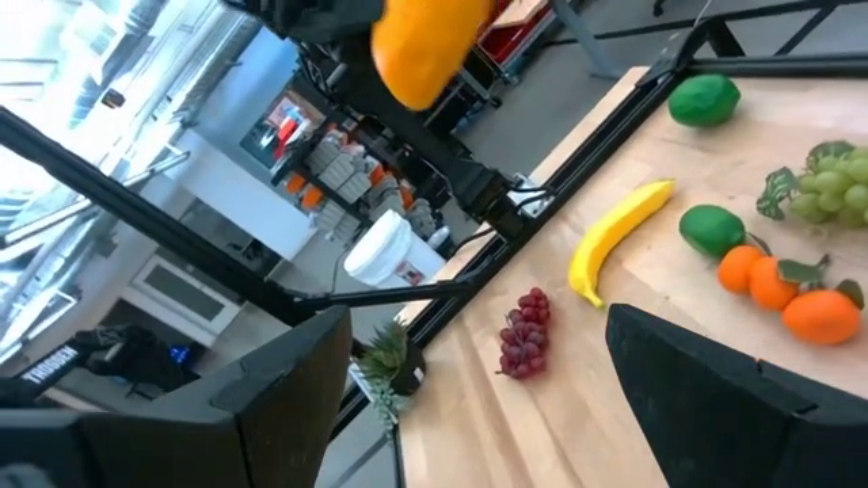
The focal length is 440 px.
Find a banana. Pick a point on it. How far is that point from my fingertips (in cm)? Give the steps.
Where the fingertips would meet: at (478, 321), depth ≈ 10.9 cm
Banana: at (610, 229), depth ≈ 56.7 cm
Forward = object depth − fingertip depth = 56.7 − 10.9 = 45.8 cm
Right of the fingertips ≈ 21.7 cm
Down from the fingertips ≈ -4.1 cm
Straight-line distance = √(forward² + right² + down²) = √(45.8² + 21.7² + (-4.1)²) = 50.8 cm
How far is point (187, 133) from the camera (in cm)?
476.5
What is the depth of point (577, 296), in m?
0.580
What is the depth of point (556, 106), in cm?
325.5
